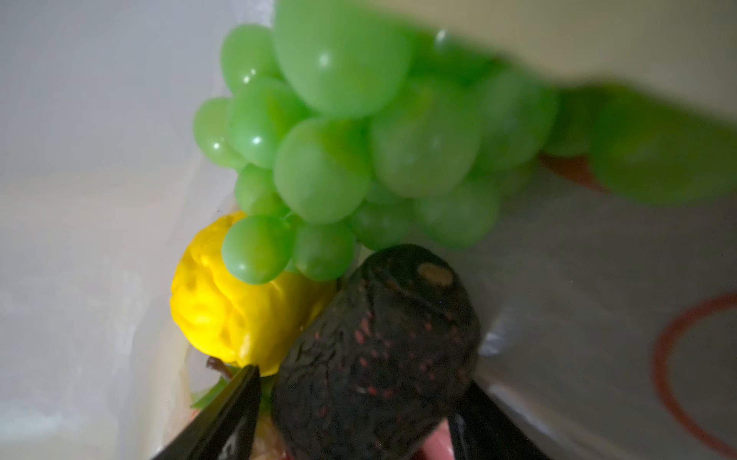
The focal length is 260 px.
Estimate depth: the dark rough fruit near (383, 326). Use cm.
6.3 cm, roughly.
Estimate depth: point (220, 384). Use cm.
10.9 cm, roughly.
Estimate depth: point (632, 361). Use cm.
6.3 cm, roughly.
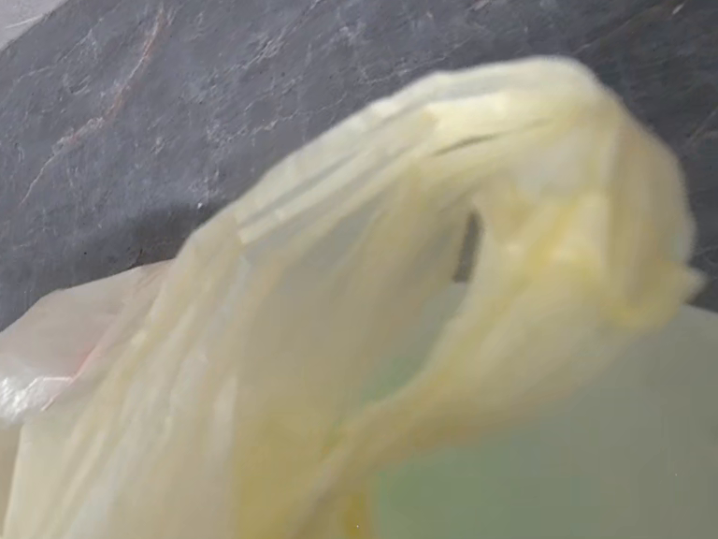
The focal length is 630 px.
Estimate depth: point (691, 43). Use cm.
25.4 cm, roughly.
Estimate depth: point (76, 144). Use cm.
43.5 cm, roughly.
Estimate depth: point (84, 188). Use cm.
41.6 cm, roughly.
